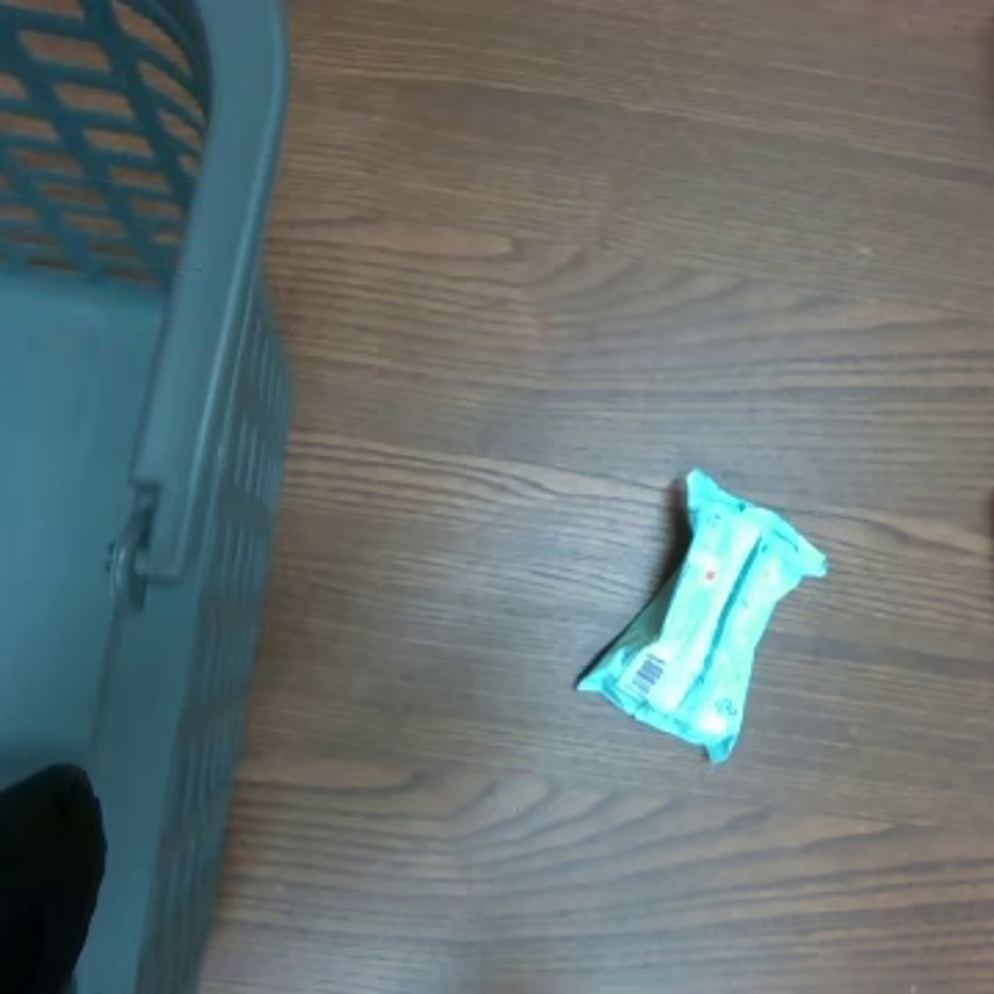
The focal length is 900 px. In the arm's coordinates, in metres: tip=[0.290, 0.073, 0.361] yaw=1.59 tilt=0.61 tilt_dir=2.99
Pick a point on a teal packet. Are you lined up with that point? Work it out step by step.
Teal packet: at (675, 666)
Where the gripper would land if lowered vertically: (472, 670)
Gap right in the image: about 0.098 m
Gap up in the image: about 0.003 m
Image right, in the arm's axes = (cos(yaw), sin(yaw)) = (cos(1.59), sin(1.59)) = (-0.019, 1.000)
Image up, in the arm's axes = (-sin(yaw), cos(yaw)) = (-1.000, -0.019)
Move = gap right * image right + gap up * image up = 0.098 * (-0.019, 1.000) + 0.003 * (-1.000, -0.019) = (-0.005, 0.098) m
Target = tip + move = (0.290, 0.073) + (-0.005, 0.098) = (0.285, 0.171) m
Distance to move = sqrt((-0.005)^2 + 0.098^2) = 0.098 m
Lined up (within 0.02 m)? 0.098 >= 0.02, so no
